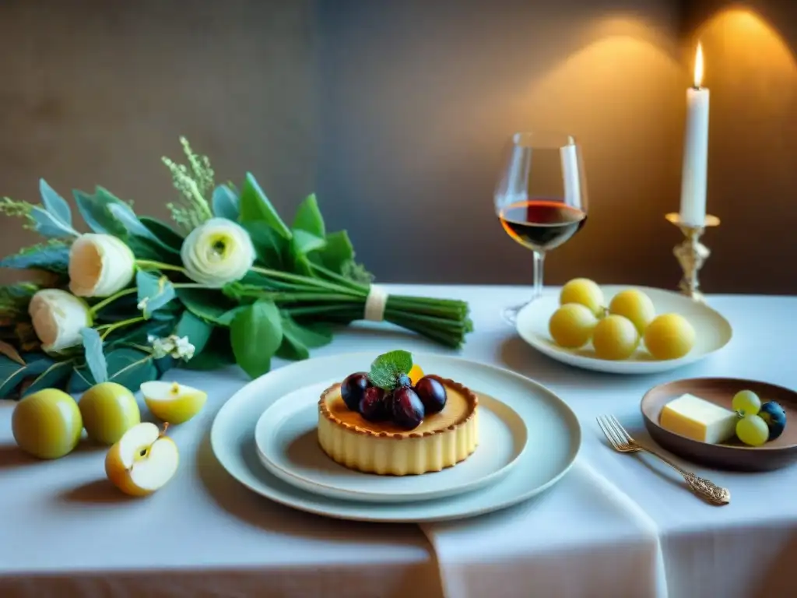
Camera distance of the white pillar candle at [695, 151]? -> 1.31 m.
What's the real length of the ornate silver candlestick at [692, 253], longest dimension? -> 0.07 m.
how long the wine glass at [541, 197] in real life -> 0.18 m.
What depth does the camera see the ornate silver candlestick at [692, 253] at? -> 1.35 m.
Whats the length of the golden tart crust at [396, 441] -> 0.12 m.
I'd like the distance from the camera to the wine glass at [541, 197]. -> 1.25 m.
